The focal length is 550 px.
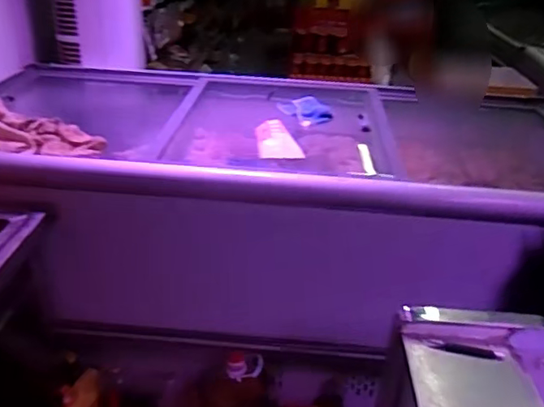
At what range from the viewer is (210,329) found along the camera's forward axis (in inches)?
66.92

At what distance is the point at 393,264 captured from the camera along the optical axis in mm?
1558

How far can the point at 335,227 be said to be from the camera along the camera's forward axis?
1621 mm

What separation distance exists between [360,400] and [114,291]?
79.3cm

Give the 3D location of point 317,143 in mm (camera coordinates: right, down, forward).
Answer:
(161, -216, 1976)

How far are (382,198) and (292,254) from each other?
0.323 meters

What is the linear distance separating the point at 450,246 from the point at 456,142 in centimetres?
79.9

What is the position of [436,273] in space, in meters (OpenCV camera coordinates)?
(0.445, 0.190, 1.497)

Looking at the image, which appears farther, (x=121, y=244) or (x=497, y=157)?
(x=497, y=157)

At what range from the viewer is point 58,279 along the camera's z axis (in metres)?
1.565

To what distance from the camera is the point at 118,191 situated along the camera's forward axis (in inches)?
62.83

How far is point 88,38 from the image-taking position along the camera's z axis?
2347 millimetres

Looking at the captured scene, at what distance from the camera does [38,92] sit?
2449 millimetres

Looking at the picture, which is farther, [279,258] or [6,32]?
[6,32]

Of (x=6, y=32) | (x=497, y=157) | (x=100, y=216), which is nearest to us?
(x=100, y=216)

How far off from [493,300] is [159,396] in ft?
3.317

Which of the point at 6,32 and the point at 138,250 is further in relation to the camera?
the point at 6,32

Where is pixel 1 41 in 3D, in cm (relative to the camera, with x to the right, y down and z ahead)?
(-107.0, -64.0, 218.6)

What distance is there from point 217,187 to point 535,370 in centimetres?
97.6

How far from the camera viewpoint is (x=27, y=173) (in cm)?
148.9

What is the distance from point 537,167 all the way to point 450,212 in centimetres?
57.2

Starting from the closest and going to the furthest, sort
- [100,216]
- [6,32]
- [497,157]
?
[100,216], [497,157], [6,32]

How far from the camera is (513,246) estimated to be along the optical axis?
135.1 cm
